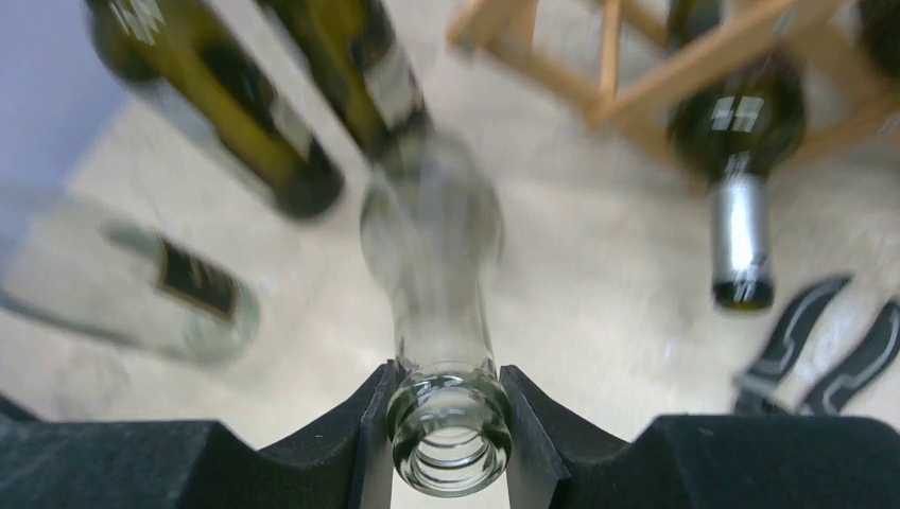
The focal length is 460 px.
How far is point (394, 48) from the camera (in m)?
0.33
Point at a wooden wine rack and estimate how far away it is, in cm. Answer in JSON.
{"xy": [491, 29], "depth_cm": 23.9}
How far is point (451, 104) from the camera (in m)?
0.44
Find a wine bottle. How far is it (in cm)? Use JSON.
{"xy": [101, 280], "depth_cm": 27.0}
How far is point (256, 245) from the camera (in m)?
0.43
